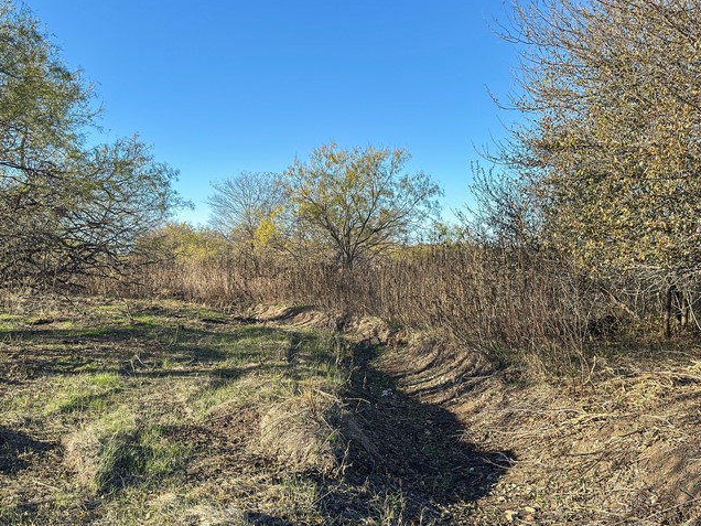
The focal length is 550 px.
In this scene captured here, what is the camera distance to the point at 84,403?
626cm

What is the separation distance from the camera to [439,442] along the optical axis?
6.37 m

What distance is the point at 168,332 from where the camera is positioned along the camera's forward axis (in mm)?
12596

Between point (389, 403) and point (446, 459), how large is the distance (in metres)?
2.28

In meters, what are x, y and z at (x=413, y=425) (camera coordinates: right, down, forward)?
(0.82, 2.09, 7.02)

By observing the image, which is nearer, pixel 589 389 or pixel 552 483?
pixel 552 483

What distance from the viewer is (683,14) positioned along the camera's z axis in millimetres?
5928

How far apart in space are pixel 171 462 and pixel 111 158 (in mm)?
14509

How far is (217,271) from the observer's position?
71.8 feet

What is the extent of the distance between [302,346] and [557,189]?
6.00 meters

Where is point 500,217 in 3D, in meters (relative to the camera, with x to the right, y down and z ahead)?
(2.75, -0.81, 9.93)

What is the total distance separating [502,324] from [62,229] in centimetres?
967

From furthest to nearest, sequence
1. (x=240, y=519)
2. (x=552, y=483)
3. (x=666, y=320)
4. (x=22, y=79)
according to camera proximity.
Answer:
(x=22, y=79)
(x=666, y=320)
(x=552, y=483)
(x=240, y=519)

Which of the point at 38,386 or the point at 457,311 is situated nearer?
the point at 38,386

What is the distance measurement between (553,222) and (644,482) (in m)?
4.91

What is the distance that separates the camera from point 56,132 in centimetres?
1528

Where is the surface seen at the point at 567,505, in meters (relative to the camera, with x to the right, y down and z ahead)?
(1.78, 1.99, 4.43)

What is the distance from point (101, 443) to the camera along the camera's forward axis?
4.79 m

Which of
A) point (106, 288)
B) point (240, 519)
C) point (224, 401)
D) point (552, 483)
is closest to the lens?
point (240, 519)

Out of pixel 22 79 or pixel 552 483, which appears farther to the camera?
pixel 22 79

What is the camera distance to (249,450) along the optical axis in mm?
5089

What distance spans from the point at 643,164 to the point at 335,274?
12657 mm

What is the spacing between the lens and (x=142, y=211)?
49.4ft
